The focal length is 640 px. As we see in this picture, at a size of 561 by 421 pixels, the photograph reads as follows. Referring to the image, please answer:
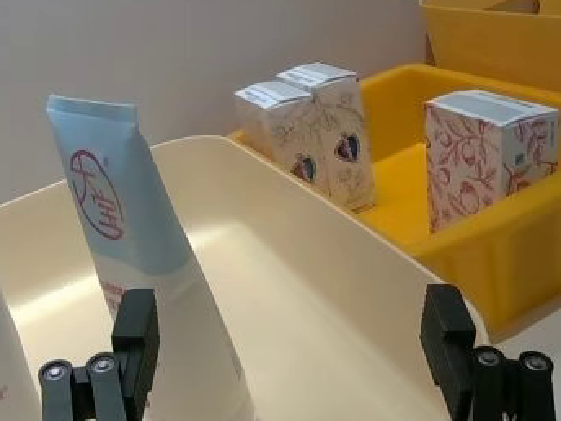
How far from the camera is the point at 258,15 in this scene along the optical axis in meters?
0.48

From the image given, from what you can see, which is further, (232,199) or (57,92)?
(232,199)

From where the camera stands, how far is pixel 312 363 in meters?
0.35

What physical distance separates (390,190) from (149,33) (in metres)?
0.21

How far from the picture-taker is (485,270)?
1.008ft

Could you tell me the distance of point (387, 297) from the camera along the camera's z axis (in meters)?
0.30

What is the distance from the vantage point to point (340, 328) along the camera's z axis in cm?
35.5

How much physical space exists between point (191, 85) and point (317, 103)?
108 mm

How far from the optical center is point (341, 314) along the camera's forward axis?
0.35m

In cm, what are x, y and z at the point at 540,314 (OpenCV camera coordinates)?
(13.5, 5.4, 33.6)

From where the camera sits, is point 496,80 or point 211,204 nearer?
point 496,80

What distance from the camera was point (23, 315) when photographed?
45.5cm

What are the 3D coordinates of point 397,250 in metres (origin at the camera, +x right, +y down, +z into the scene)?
(0.050, 0.017, 0.276)

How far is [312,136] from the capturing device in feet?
1.42

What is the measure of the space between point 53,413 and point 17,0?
0.34 meters

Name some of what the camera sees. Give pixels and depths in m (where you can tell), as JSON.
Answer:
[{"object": "slim tube", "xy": [149, 279]}, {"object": "cartons", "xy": [313, 131], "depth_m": 0.431}]

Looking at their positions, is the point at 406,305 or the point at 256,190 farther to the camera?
the point at 256,190

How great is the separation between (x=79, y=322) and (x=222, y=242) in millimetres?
117
